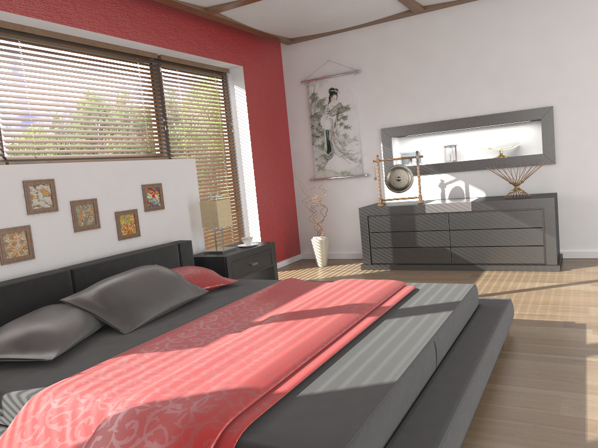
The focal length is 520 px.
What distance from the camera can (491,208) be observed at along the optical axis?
4418 millimetres

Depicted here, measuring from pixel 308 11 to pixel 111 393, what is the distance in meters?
3.58

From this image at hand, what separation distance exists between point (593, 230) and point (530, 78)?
57.4 inches

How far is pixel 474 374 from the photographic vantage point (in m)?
1.95

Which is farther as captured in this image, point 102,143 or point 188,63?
point 188,63

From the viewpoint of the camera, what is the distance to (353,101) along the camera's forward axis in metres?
5.46

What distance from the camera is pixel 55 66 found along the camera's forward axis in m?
3.59

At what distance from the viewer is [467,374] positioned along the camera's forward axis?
195cm

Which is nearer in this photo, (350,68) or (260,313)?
(260,313)

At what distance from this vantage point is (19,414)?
1.73 metres

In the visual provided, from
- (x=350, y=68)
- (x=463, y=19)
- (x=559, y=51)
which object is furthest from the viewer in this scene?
(x=350, y=68)

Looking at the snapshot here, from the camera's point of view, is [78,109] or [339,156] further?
[339,156]

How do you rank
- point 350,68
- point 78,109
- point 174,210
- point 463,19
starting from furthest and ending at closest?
1. point 350,68
2. point 463,19
3. point 174,210
4. point 78,109

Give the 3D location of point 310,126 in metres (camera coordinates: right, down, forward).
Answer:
(0.13, -1.09, 5.76)

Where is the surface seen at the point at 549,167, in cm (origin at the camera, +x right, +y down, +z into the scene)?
(226, -51, 466)

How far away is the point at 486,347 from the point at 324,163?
375 cm

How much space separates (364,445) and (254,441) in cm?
29

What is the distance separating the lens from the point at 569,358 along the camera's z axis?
2.47 metres

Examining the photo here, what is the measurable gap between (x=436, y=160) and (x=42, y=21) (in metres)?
3.76

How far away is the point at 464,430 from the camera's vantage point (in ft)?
5.67

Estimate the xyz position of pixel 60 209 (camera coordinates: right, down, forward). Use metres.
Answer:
(-1.47, -0.09, 3.20)

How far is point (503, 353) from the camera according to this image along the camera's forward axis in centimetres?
260

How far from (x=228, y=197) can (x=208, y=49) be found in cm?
143
